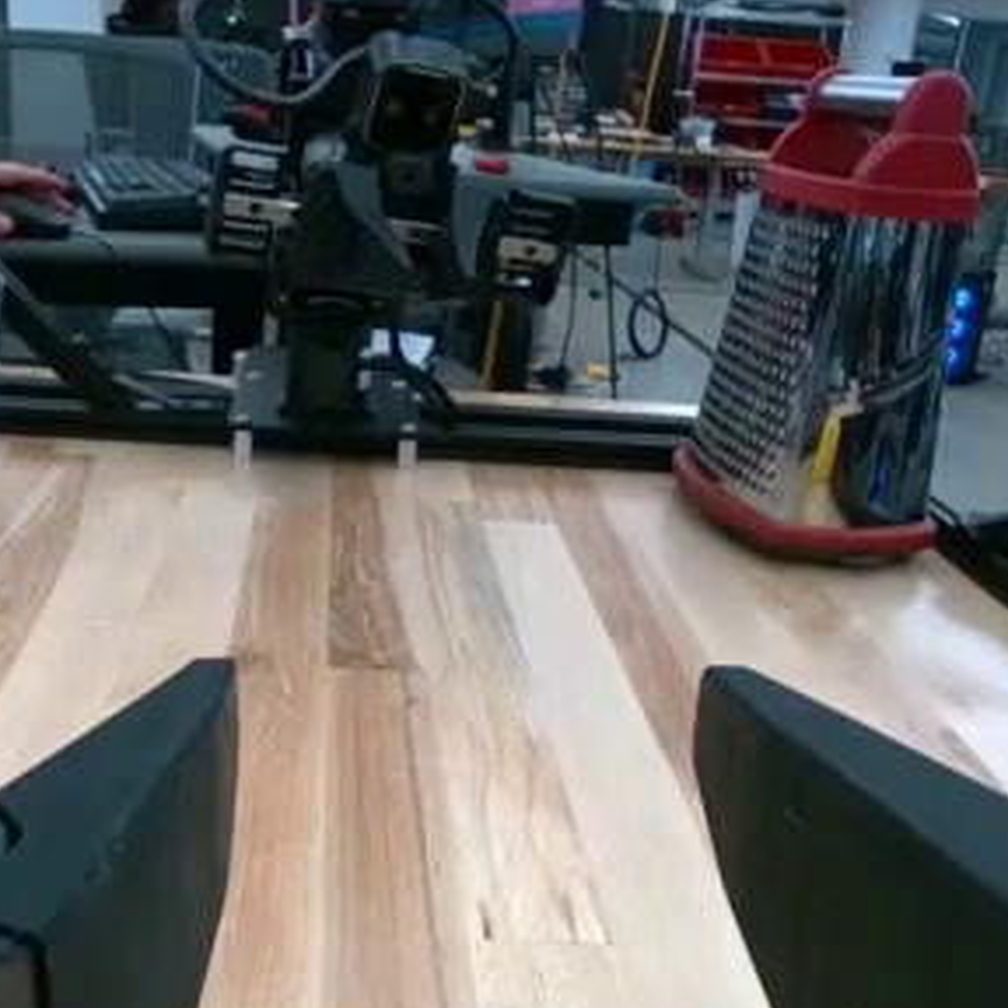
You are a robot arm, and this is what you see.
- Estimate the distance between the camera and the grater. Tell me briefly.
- The scene depth at the grater is 0.626 m.
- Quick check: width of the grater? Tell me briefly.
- Width-wise, the grater comes in at 0.117 m.
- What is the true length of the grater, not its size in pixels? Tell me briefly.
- In real life, the grater is about 0.260 m long.
